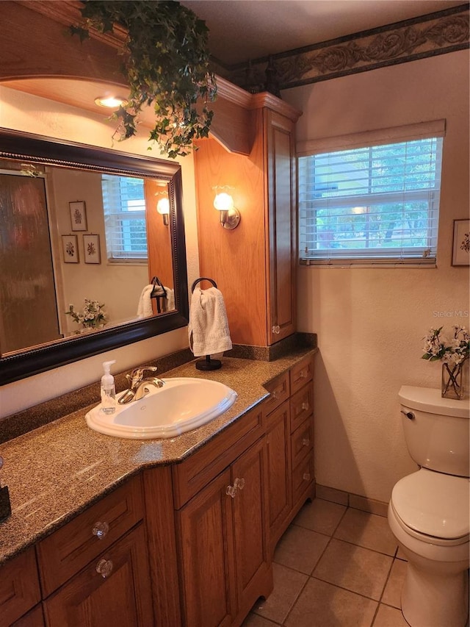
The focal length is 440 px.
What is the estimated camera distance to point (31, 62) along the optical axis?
1198 mm

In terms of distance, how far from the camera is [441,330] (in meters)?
2.22

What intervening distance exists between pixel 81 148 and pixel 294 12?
114 centimetres

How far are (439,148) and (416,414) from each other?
1.28m

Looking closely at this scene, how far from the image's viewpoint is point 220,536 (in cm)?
162

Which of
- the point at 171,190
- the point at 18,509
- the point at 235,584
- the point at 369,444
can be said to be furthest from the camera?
the point at 369,444

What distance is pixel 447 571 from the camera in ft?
5.70

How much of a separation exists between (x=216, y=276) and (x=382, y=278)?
876 millimetres

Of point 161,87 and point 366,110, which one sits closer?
point 161,87

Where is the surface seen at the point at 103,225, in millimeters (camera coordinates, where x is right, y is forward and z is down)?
(-532, 1802, -358)

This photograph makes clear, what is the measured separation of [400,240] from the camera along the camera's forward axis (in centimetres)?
228

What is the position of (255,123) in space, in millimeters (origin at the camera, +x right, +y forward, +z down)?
(101, 2139, -917)

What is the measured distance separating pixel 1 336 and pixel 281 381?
1.25 m

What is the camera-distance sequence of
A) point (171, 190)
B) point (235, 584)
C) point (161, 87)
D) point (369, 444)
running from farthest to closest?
point (369, 444)
point (171, 190)
point (235, 584)
point (161, 87)

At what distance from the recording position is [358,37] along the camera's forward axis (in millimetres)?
2207

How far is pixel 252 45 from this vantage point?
2.27 metres

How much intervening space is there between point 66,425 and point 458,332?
1.81 metres

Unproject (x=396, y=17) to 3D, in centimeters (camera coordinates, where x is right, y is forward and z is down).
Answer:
(75, 207, -138)

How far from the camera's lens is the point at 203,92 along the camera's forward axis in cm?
157

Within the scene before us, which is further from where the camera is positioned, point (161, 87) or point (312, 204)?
point (312, 204)

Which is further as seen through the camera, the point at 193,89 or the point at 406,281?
the point at 406,281

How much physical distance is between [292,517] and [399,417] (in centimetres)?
80

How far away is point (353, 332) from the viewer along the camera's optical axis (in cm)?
245
